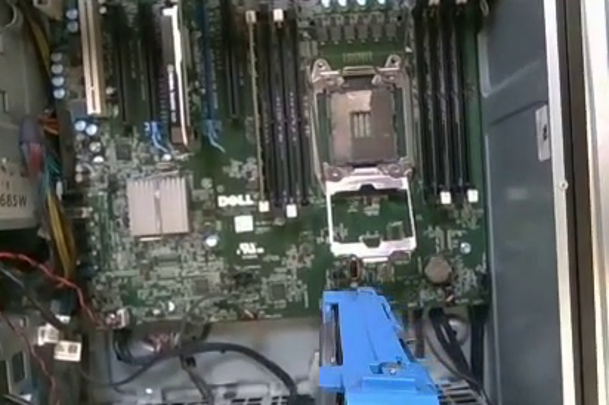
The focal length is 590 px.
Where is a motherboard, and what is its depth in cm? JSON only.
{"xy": [265, 93], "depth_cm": 44.2}
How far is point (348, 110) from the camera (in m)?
0.44
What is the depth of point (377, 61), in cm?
44.3
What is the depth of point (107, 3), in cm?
43.7
